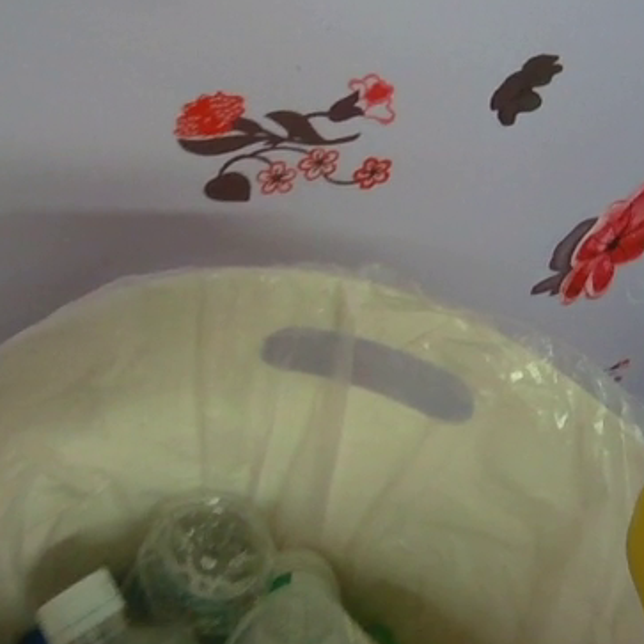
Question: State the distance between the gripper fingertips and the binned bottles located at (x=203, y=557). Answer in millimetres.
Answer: Looks like 248 mm.

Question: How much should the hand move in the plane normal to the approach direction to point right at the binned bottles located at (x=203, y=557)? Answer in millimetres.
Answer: It's 36 mm left and 202 mm down.

